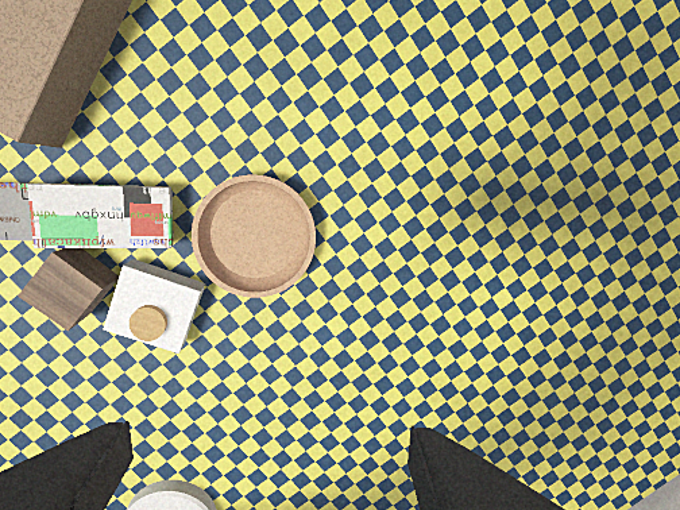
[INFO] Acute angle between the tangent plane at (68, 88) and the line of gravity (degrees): 0
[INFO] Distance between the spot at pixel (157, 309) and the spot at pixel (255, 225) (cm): 10.8
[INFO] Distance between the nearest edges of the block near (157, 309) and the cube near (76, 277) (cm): 0.6
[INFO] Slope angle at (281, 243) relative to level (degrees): 0
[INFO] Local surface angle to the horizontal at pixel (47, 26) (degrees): 0
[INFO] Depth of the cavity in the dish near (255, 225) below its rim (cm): 1.9
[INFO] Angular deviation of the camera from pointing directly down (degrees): 13
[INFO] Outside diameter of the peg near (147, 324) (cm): 2.9
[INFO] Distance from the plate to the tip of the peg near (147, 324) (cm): 0.8
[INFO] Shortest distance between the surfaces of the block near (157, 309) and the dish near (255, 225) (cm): 1.2
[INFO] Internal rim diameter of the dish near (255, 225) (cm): 9.3
